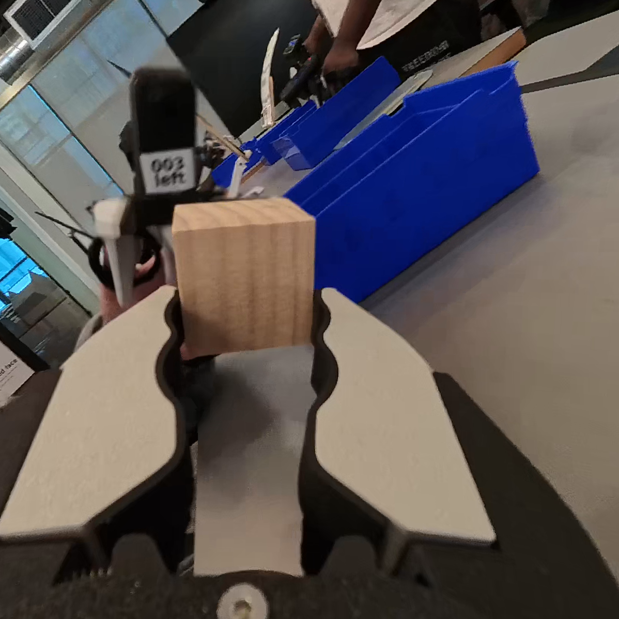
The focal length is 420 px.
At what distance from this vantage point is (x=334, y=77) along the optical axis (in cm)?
111.0

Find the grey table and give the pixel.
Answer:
(612, 337)

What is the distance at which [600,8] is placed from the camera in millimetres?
1254

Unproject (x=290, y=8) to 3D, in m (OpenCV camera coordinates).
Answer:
(-0.220, -2.450, 3.502)

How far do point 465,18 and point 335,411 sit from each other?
1.408m

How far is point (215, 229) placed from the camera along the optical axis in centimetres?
10.7

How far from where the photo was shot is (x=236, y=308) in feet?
0.383

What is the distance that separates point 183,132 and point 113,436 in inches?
10.73

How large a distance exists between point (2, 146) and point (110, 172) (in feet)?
3.777

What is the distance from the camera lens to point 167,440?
0.071 m

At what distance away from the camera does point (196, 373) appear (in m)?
0.495

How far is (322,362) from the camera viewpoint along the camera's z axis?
10.0 cm

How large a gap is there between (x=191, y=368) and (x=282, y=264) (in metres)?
0.404

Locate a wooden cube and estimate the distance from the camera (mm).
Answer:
(244, 273), 114 mm

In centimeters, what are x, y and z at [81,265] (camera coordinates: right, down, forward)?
(-269.3, -50.2, 447.4)

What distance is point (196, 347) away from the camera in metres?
0.118
